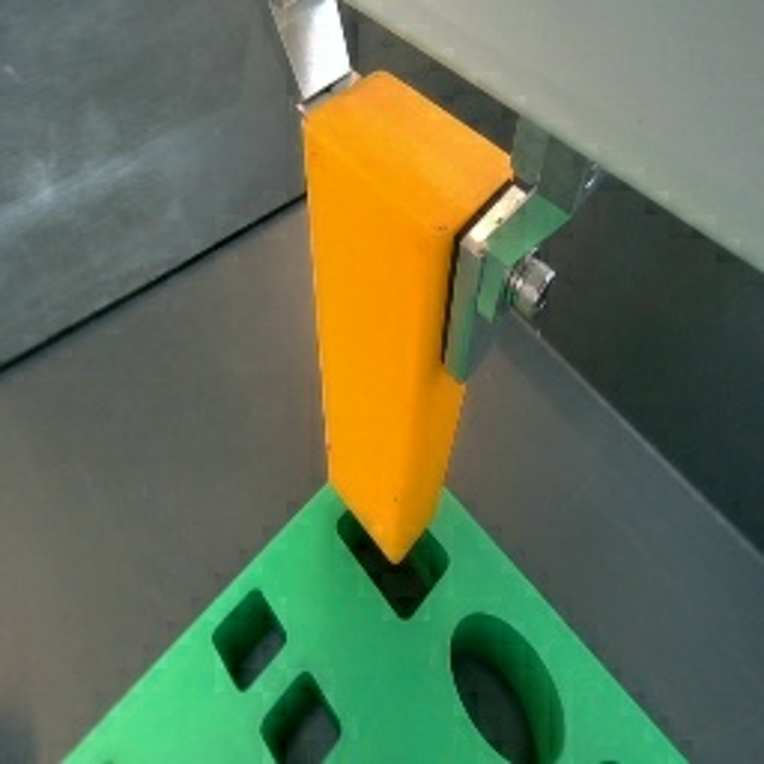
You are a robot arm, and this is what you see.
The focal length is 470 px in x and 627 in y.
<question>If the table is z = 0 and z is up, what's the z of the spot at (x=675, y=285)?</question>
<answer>Its height is 80mm.</answer>
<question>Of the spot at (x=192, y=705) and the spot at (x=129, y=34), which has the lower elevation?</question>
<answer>It's the spot at (x=192, y=705).</answer>
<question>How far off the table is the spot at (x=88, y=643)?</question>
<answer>Its height is 0mm.</answer>
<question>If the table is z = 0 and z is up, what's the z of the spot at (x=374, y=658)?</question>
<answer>Its height is 49mm.</answer>
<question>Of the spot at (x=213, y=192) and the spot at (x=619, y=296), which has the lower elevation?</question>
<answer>The spot at (x=213, y=192) is lower.</answer>
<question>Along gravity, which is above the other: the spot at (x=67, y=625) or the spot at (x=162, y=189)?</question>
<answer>The spot at (x=162, y=189) is higher.</answer>
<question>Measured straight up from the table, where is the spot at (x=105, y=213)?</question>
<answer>It's 38mm up.</answer>
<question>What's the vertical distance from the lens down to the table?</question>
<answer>It's 275mm up.</answer>
